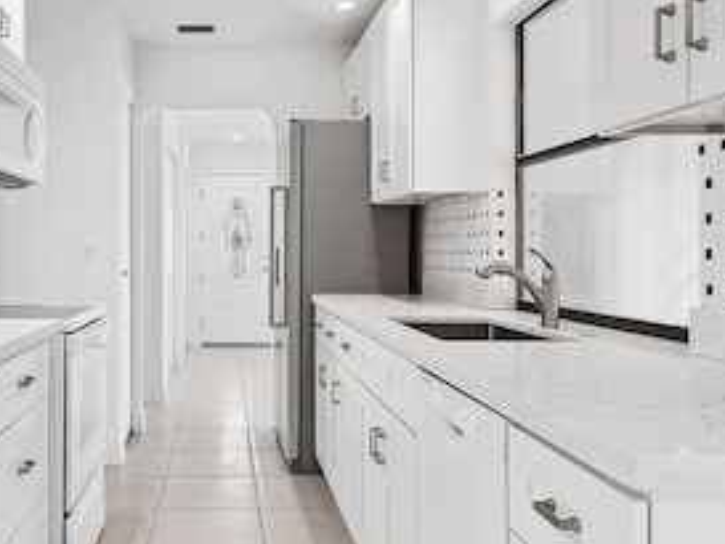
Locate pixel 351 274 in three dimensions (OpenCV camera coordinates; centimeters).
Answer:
(-8, 1, 461)

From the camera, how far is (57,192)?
443 centimetres

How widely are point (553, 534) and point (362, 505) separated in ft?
5.70

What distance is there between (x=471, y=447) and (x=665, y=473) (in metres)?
0.67

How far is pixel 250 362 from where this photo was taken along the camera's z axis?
27.4 feet

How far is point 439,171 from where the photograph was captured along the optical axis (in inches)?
140

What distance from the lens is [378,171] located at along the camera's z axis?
167 inches

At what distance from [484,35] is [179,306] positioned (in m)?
5.27

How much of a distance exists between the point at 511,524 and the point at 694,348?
755 mm

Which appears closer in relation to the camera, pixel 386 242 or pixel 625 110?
pixel 625 110

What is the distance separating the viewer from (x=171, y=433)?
16.8 ft

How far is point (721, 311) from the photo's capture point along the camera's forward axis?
6.30 ft

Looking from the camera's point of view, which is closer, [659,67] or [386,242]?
[659,67]

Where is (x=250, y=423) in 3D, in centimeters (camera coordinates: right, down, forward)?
(-76, 99, 551)

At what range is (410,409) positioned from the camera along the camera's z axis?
2236mm

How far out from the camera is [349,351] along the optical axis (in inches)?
129

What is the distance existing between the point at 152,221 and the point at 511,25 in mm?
3201

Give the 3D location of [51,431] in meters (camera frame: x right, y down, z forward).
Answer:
(-0.98, 0.50, 2.53)

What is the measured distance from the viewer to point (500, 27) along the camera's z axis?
11.6 feet

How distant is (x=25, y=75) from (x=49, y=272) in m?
1.67
